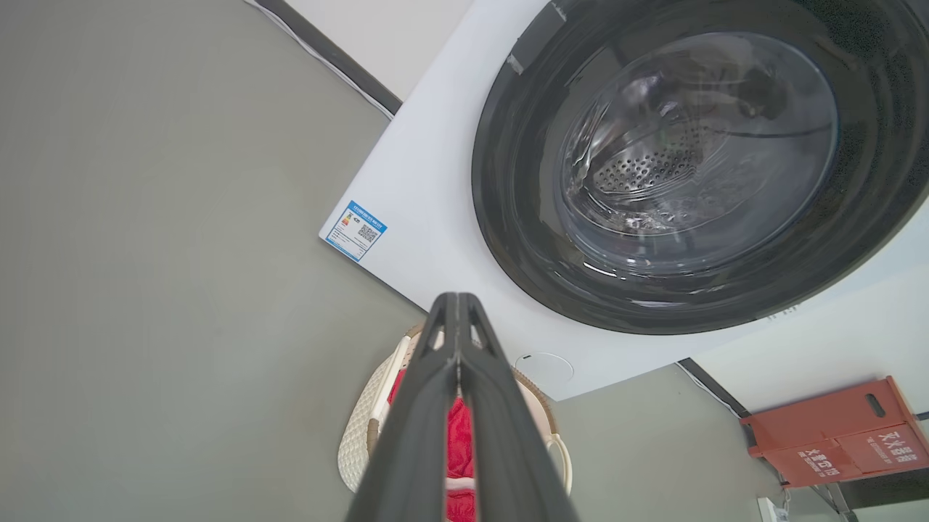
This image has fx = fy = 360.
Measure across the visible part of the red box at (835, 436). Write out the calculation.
True span ≈ 27.7 cm
Opposite edges: (825, 394), (847, 481)
Span in the image = √((847 - 825)² + (481 - 394)²) = 90 px
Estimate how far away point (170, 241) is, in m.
0.509
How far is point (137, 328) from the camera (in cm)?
42.9
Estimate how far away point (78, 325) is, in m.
0.394
